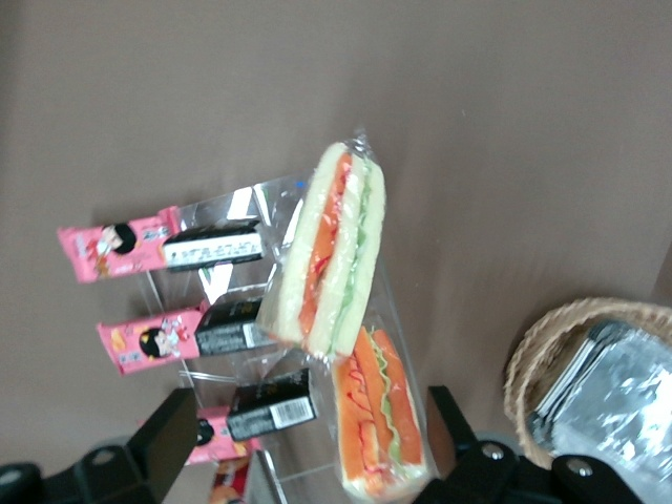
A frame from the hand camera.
- Need depth of the sandwich at <378, 425> from the camera.
Options: 9.7 in | 15.6 in | 6.0 in | 3.7 in
- 9.7 in
- How far off is the spot at pixel <403, 57> from whoever took this picture?
Options: 9.1 in | 16.6 in
- 16.6 in
- Find the depth of the spot at pixel <383, 265>.
Options: 18.2 in | 10.3 in
- 18.2 in
- Nearer to camera: the spot at pixel <79, 102>, or the spot at pixel <322, 438>?
Options: the spot at pixel <79, 102> | the spot at pixel <322, 438>
- the spot at pixel <79, 102>
- What is the distance between the camera and the spot at pixel <515, 312>?
Options: 39.9 in | 83.9 in | 18.9 in | 9.0 in
- 18.9 in
- Taking depth into account, what's the distance between the sandwich at <378, 425> and the spot at pixel <100, 384>?
Options: 24.0 in | 15.2 in | 9.6 in | 6.0 in
- 15.2 in
- Compute the depth of the spot at pixel <100, 384> in camera coordinates.
Options: 10.7 in | 6.2 in | 18.6 in
- 18.6 in
- The spot at pixel <145, 67> — depth?
Options: 50.1 in | 28.5 in | 16.2 in
- 16.2 in
